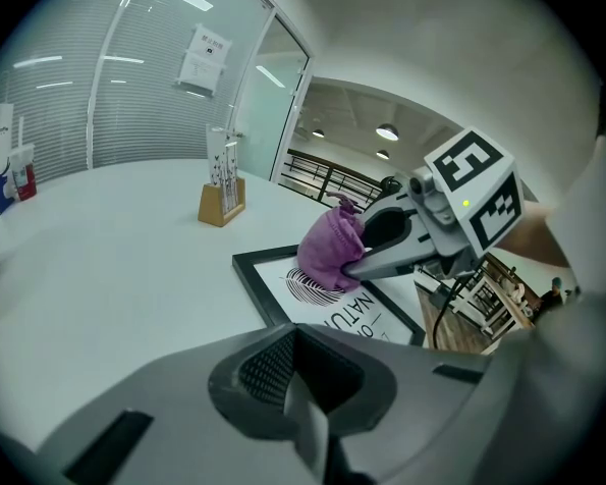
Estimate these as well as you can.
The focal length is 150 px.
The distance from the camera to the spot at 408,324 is 6.2 inches.
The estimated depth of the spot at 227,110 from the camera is 39.0 inches.
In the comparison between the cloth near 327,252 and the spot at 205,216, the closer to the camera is the cloth near 327,252.
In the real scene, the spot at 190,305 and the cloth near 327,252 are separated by 5.5 inches, point to point.
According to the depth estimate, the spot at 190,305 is 4.1 inches from the camera.
